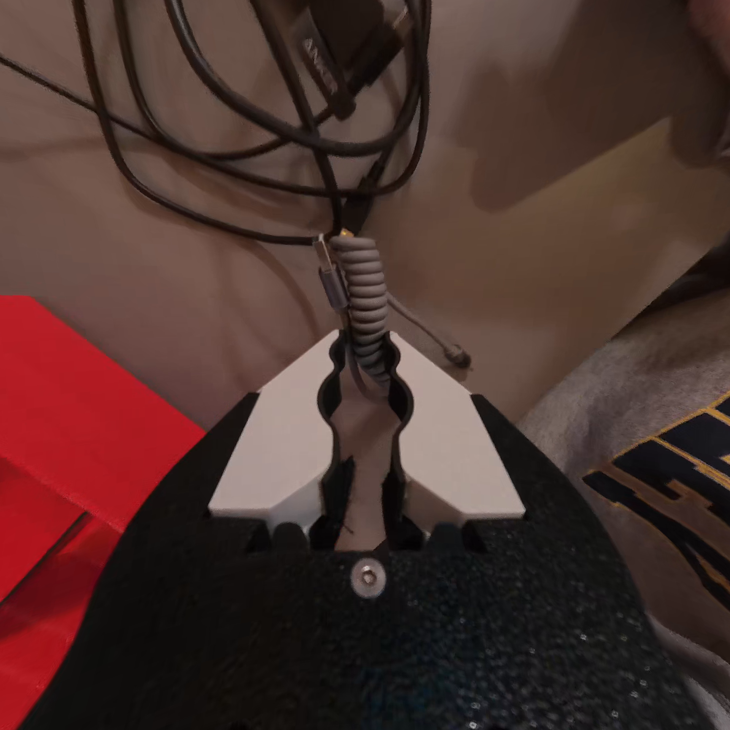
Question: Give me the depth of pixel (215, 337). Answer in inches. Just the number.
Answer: 8.8

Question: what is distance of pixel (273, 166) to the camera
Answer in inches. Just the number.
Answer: 7.5

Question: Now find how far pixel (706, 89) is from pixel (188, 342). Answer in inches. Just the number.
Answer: 14.1

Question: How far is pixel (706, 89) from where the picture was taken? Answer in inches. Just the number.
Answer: 6.9

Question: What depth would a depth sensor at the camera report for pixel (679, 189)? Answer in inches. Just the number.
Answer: 7.5

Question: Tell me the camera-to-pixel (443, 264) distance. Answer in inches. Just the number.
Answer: 8.1

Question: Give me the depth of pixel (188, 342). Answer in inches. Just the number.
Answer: 8.8

